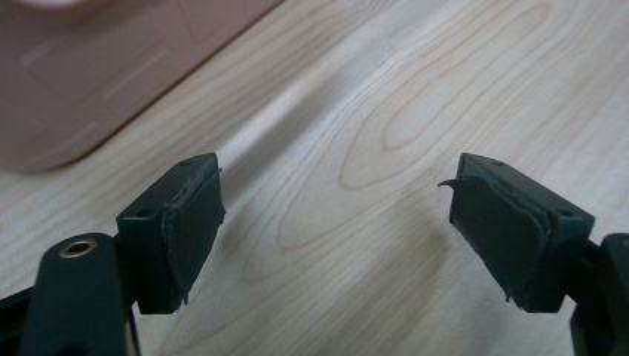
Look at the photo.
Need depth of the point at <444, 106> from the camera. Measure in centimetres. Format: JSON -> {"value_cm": 12.6}
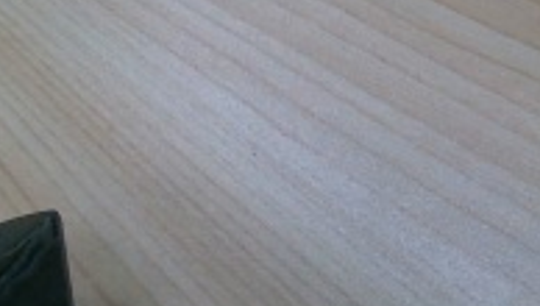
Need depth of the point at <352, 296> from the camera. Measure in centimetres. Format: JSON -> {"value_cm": 12.1}
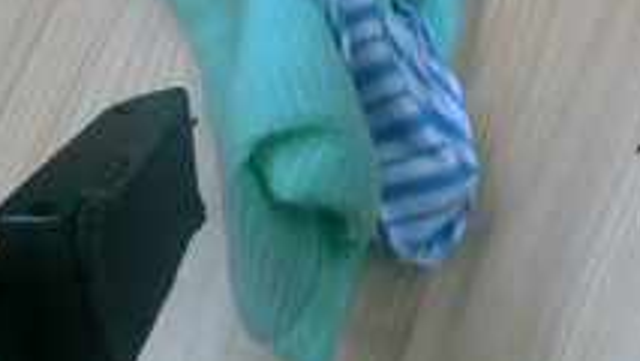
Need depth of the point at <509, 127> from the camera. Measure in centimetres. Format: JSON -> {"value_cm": 18.5}
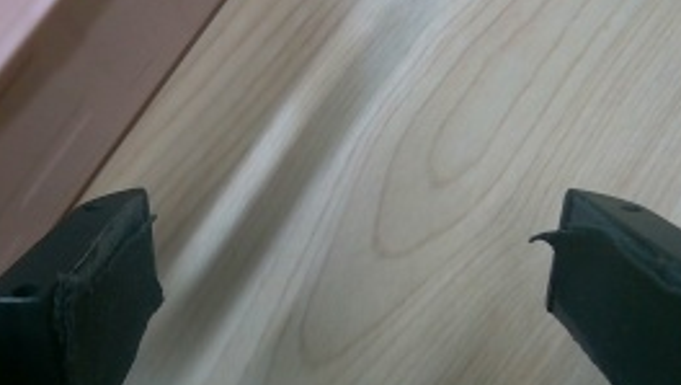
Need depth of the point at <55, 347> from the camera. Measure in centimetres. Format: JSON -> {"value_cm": 6.6}
